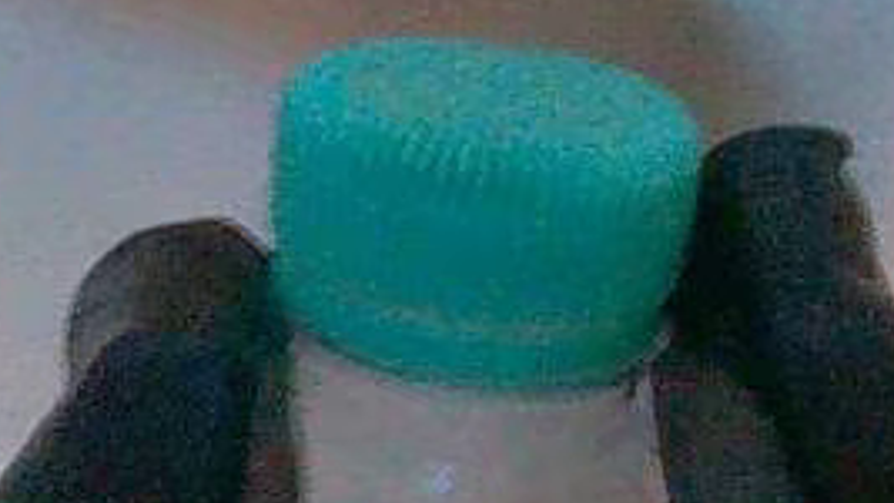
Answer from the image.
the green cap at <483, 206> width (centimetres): 2.8
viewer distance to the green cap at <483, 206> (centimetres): 8.8
